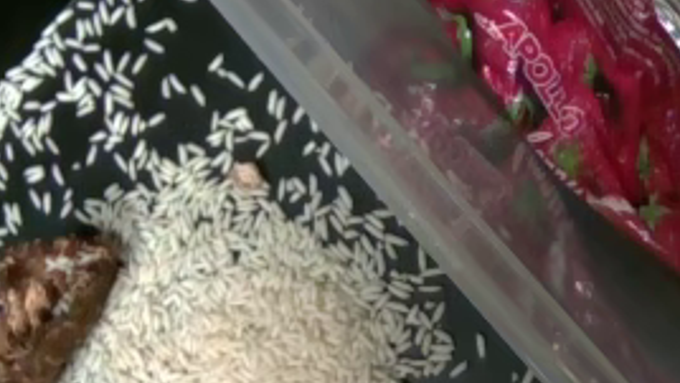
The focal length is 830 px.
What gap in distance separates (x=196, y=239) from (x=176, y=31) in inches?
2.43

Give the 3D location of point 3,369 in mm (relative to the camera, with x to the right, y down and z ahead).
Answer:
(-97, 53, 262)

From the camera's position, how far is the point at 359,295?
23.6 centimetres

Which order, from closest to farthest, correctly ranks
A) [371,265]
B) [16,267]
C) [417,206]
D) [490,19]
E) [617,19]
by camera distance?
[417,206] → [617,19] → [490,19] → [371,265] → [16,267]

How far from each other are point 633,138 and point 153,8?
0.156 m

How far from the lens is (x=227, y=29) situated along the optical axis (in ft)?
0.830

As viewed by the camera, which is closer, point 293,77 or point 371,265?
point 293,77

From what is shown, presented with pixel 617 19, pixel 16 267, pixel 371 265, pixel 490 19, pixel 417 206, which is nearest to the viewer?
pixel 417 206

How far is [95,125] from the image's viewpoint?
0.896 feet

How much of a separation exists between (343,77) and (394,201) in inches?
0.82

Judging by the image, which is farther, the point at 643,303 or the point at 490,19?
the point at 490,19

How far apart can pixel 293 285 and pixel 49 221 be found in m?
0.087

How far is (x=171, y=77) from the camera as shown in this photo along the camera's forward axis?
0.261 metres

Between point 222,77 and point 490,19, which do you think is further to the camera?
point 222,77

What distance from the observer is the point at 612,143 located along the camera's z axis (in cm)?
17.1

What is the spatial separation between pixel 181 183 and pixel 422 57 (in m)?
0.095

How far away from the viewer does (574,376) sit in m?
0.114

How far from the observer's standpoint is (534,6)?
0.183 metres

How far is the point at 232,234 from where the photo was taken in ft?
0.829

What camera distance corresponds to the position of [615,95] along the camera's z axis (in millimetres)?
171

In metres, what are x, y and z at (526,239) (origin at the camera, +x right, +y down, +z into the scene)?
(0.036, 0.009, 0.156)

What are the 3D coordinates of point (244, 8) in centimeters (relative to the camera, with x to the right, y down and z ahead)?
(-1.4, -2.8, 13.3)
